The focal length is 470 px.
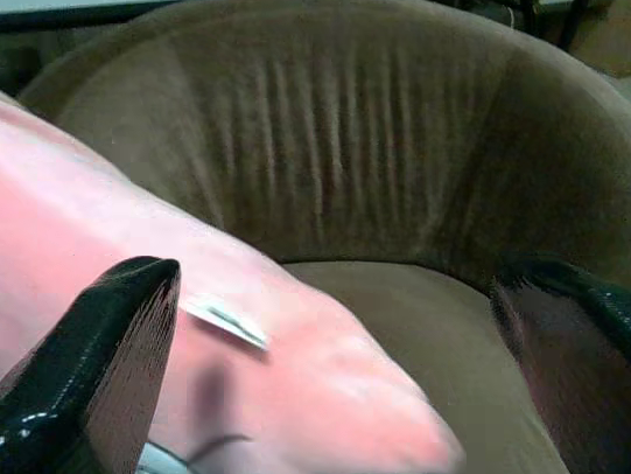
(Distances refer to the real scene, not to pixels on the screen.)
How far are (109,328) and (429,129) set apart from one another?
0.644 metres

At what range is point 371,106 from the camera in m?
0.657

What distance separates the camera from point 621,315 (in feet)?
0.237

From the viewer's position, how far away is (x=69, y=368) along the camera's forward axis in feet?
0.201

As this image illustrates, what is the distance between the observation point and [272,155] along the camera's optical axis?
0.649 meters

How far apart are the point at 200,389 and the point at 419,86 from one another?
1.881 ft

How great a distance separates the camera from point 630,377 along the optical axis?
68 millimetres

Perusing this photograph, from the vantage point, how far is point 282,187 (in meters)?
0.666

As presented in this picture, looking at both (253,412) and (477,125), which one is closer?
(253,412)

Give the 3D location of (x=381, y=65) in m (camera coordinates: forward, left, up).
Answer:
(0.650, -0.091, 0.235)

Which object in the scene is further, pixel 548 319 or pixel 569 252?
pixel 569 252

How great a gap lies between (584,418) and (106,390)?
0.244 ft

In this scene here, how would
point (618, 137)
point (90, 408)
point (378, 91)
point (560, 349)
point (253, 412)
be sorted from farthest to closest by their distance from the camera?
1. point (378, 91)
2. point (618, 137)
3. point (253, 412)
4. point (560, 349)
5. point (90, 408)

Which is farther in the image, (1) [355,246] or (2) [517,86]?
(1) [355,246]

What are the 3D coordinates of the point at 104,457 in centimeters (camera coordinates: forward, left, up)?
(6.5, 3.0, -3.1)

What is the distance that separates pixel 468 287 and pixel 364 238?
17.4cm

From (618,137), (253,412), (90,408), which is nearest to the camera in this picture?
(90,408)

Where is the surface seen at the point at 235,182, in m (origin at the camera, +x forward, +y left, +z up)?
(0.645, 0.112, 0.075)

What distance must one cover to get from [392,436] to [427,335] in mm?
481

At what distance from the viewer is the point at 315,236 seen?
0.711 metres

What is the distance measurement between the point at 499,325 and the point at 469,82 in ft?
1.996

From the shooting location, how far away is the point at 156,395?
90mm

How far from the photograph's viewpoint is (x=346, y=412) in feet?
0.557
